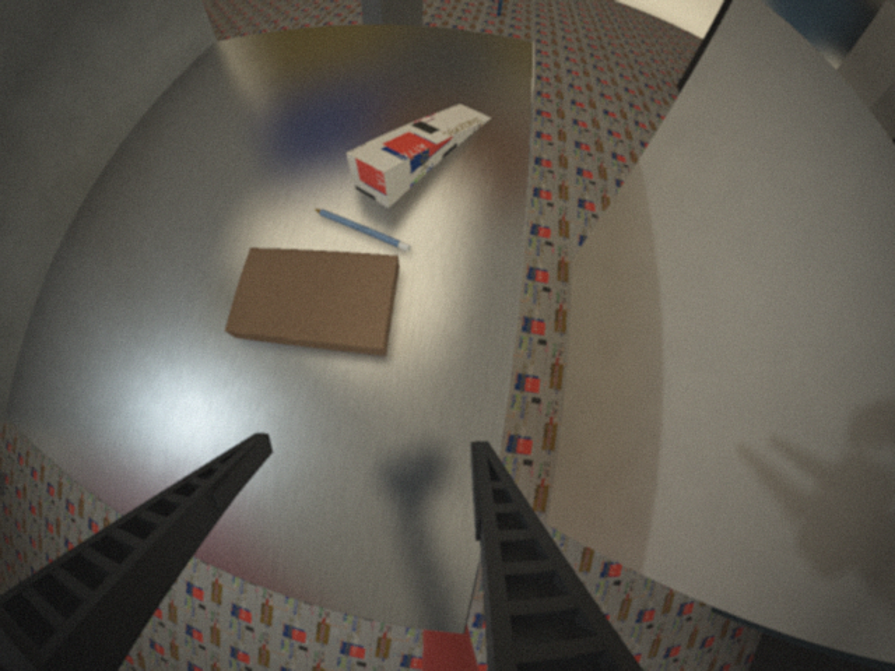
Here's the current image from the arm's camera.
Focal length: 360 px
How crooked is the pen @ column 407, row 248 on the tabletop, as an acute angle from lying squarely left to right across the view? 26 deg.
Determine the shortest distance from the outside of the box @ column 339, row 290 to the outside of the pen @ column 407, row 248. 2 centimetres.
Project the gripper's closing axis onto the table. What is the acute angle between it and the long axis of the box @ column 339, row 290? 5 deg.
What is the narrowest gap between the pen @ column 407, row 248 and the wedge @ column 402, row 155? 3 centimetres.
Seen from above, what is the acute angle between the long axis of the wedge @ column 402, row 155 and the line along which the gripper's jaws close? 54 deg.
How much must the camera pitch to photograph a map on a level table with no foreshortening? 19 deg.
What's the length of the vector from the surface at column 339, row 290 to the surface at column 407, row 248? 8 centimetres.
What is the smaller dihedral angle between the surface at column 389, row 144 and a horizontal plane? 15 deg.
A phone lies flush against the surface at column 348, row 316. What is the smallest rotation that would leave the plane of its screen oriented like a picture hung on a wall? 90 deg.
